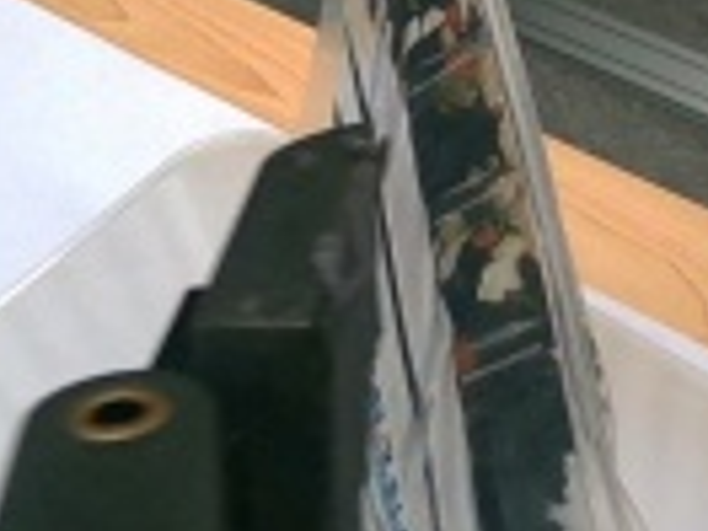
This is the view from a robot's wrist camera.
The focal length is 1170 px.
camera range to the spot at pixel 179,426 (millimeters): 70
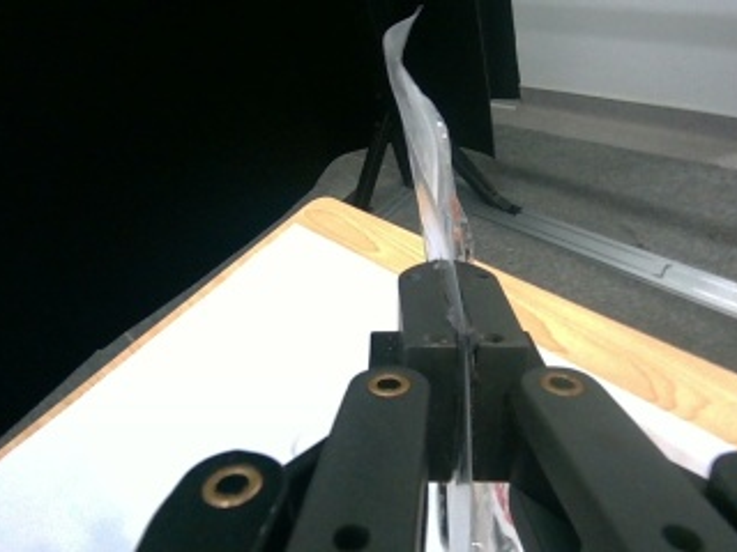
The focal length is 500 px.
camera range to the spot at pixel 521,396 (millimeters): 68
